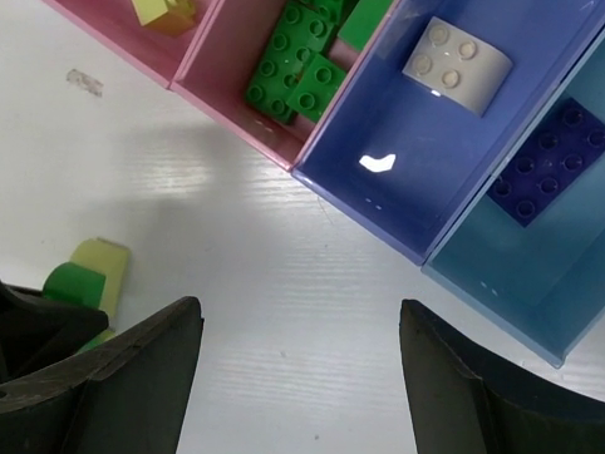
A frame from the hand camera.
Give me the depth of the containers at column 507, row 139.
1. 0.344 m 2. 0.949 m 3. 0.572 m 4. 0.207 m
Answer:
4
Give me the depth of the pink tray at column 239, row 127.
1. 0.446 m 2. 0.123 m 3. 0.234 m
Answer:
3
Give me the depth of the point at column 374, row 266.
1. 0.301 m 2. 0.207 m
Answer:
1
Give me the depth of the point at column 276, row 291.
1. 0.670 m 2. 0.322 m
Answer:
2
